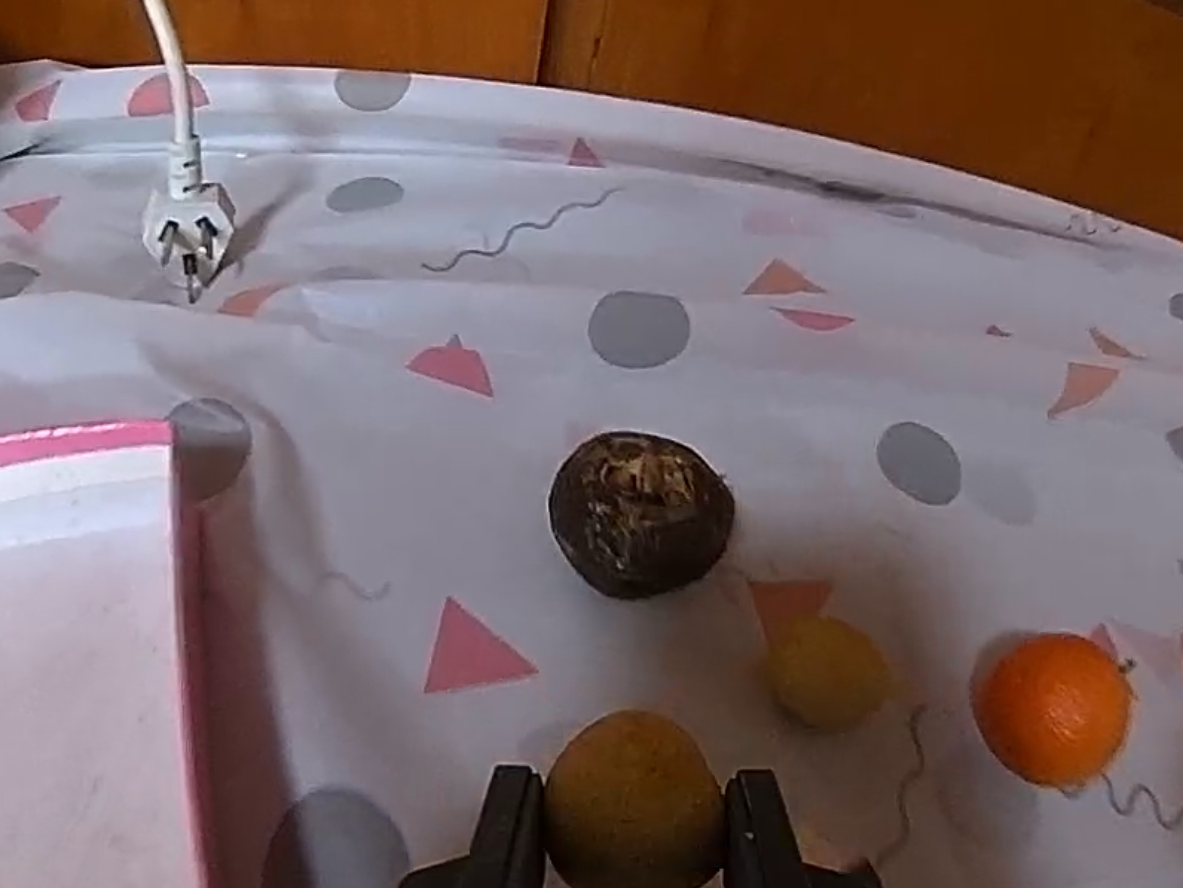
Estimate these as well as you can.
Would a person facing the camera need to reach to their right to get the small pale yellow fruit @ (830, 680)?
no
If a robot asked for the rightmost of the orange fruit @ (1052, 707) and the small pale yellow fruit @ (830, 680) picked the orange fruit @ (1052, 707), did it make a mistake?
no
